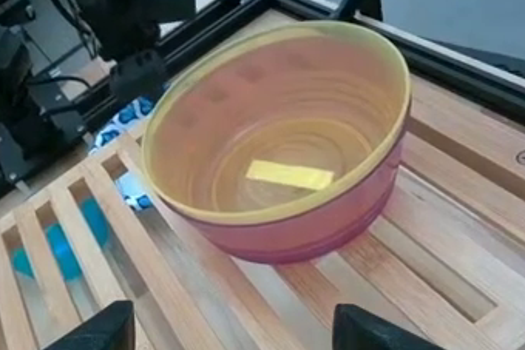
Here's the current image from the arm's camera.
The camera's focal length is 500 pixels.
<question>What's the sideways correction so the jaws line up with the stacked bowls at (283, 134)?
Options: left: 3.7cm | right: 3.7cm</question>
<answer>right: 3.7cm</answer>
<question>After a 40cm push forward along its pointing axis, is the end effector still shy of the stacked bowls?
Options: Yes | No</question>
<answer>No</answer>
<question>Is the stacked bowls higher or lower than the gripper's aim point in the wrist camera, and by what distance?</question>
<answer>up: 1.4cm</answer>
